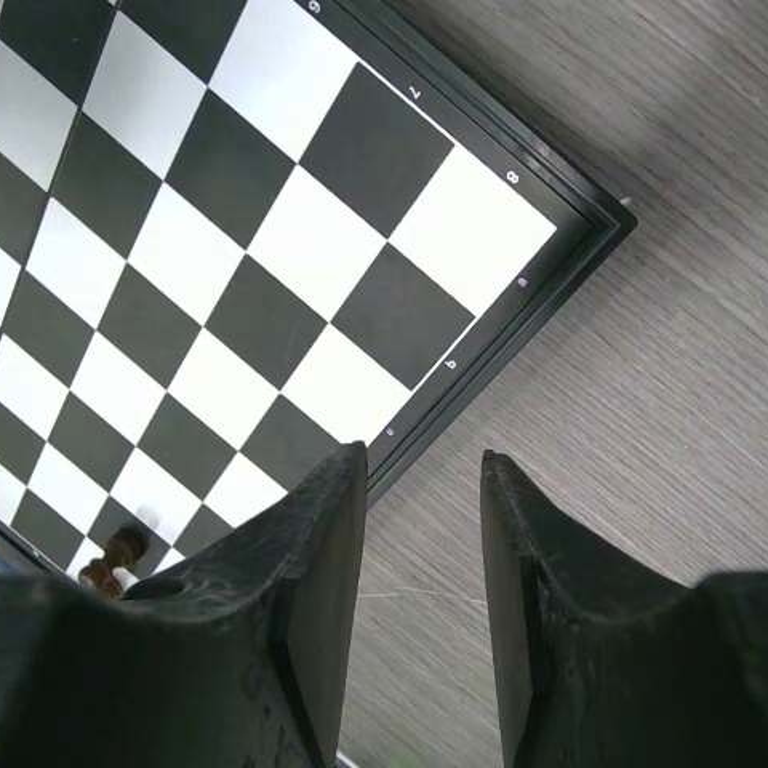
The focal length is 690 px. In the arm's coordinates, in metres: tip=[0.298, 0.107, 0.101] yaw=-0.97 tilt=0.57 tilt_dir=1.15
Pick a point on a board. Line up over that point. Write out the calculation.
Board: at (167, 264)
Going straight down, the gripper lands at: (497, 355)
Offset right in the picture ≈ -0.117 m
Offset up in the picture ≈ 0.020 m
Picture right, in the arm's axes = (cos(yaw), sin(yaw)) = (cos(-0.97), sin(-0.97)) = (0.565, -0.825)
Picture up, in the arm's axes = (-sin(yaw), cos(yaw)) = (0.825, 0.565)
Move = offset right × picture right + offset up × picture up = -0.117 × (0.565, -0.825) + 0.020 × (0.825, 0.565) = (-0.050, 0.108) m
Goal = tip + move = (0.298, 0.107) + (-0.050, 0.108) = (0.248, 0.215) m
Distance to move = √((-0.050)² + 0.108²) = 0.119 m
Lined up before moving (within 0.02 m)? 0.119 ≥ 0.02, so no
